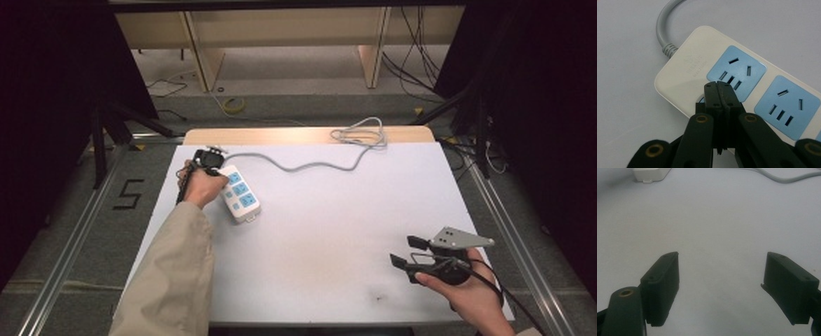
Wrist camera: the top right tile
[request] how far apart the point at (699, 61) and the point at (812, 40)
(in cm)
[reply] Just about 11.4 cm.
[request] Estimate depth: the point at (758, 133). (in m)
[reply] Estimated at 0.061 m.
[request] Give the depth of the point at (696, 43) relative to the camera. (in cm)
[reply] Its depth is about 12.4 cm.
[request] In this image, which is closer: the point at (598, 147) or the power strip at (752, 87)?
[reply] The power strip at (752, 87) is the nearer one.
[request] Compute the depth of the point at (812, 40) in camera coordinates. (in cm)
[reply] Roughly 14.9 cm from the viewpoint.
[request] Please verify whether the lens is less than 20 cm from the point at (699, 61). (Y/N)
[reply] Y.
